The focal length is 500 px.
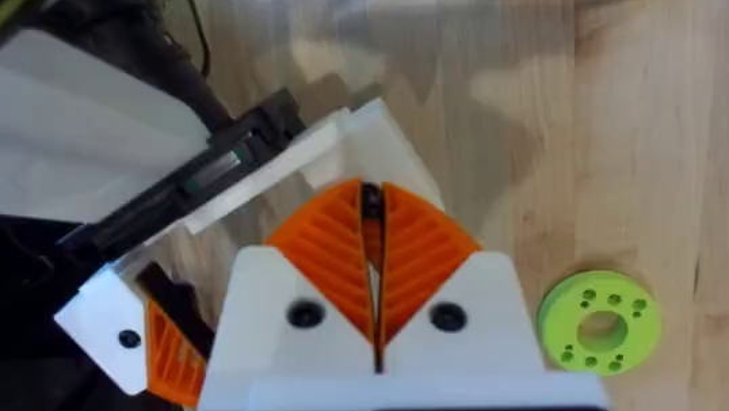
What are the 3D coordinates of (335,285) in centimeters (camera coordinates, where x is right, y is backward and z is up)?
(-0.9, -15.2, -2.4)

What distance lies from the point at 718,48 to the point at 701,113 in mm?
44

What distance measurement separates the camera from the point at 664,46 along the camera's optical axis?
332 mm

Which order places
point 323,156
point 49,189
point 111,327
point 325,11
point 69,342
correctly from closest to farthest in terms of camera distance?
point 49,189 < point 323,156 < point 111,327 < point 325,11 < point 69,342

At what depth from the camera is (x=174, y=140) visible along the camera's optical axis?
16.7 cm

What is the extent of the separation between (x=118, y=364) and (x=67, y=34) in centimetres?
14.6

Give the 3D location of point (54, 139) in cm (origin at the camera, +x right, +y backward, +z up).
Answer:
(-8.5, -13.6, 1.8)

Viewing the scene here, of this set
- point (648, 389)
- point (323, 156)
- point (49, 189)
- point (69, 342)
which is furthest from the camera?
point (69, 342)

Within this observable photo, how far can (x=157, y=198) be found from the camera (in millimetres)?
185

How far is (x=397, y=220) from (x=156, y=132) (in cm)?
8.5

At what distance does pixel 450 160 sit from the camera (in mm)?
370

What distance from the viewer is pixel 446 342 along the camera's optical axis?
0.120 metres

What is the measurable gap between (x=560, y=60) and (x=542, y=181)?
0.087 m

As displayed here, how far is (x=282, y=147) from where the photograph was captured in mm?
185

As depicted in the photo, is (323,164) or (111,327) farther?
(111,327)

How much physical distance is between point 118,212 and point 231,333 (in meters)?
0.088

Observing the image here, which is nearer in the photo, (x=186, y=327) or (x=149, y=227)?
(x=149, y=227)

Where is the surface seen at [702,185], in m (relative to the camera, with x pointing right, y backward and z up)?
(0.246, -0.360, 0.015)

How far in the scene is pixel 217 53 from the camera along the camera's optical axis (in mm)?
358

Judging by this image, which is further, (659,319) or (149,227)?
(659,319)

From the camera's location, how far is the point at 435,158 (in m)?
0.370

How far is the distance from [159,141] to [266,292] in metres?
0.063

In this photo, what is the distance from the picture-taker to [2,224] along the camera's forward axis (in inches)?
51.56
